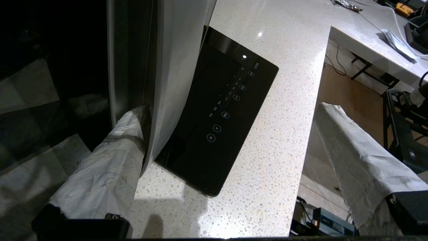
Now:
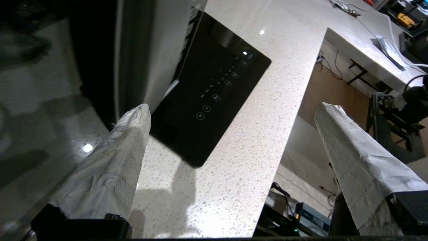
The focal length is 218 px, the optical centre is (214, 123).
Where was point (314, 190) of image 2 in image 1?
[329, 192]
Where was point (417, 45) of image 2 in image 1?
[425, 35]
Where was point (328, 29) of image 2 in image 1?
[332, 28]
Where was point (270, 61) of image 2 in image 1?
[277, 68]
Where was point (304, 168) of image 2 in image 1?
[316, 169]
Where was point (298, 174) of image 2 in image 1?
[311, 176]
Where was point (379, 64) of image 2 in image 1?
[388, 58]
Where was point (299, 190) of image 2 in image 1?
[313, 194]
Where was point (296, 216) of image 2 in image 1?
[315, 223]
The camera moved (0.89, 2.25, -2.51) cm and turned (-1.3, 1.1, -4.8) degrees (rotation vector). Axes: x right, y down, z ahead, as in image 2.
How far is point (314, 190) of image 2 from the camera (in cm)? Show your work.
Same point in image 1: (329, 192)
Lens distortion: small
With the camera's turn undone = (329, 192) rotated by (1.3, -1.1, 4.8) degrees = (317, 195)
Parallax in y = 195 - 190 = 5 px, too small to triangulate
Depth by eye: about 134.4 cm
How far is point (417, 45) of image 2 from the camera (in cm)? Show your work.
Same point in image 1: (425, 35)
Lens distortion: small
With the camera's turn undone = (425, 35) rotated by (1.3, -1.1, 4.8) degrees = (425, 49)
Parallax in x = 425 - 417 = 8 px, too small to triangulate
Depth by eye: about 82.3 cm
